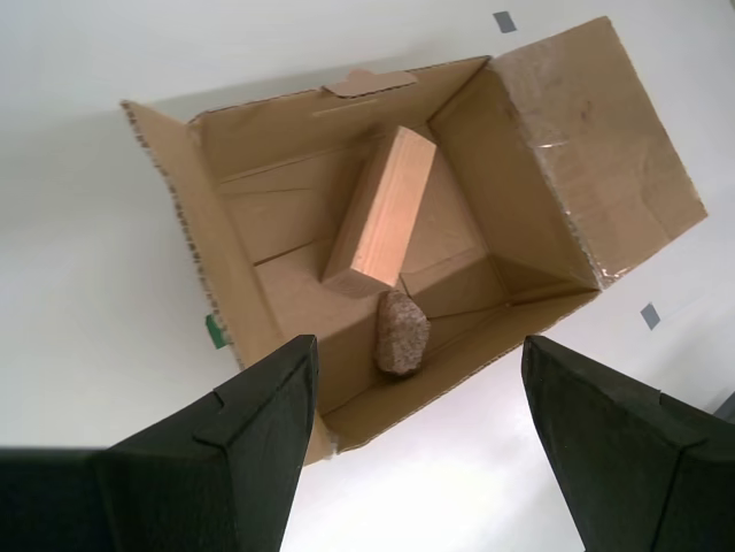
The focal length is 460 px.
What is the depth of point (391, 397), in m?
0.310
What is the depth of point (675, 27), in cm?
64.3
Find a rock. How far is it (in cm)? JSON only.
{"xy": [404, 327], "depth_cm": 35.1}
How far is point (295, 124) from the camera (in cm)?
30.9
